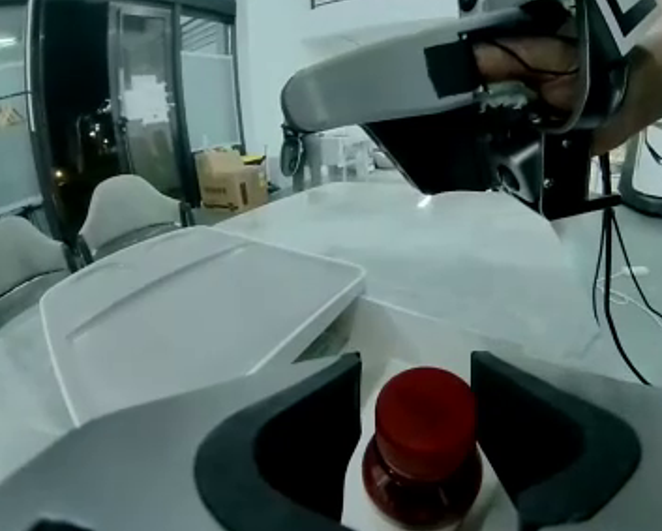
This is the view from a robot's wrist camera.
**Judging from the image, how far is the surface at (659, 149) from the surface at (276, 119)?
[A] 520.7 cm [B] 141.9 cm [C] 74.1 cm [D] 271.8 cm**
[A] 520.7 cm

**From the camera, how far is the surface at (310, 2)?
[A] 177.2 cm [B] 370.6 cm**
[B] 370.6 cm

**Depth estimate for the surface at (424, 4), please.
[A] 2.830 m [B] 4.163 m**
[A] 2.830 m

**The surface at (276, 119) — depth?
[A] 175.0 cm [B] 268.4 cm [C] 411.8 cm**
[C] 411.8 cm

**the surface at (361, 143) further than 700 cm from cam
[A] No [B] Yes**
[A] No

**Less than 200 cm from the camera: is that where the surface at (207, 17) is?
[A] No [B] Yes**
[A] No

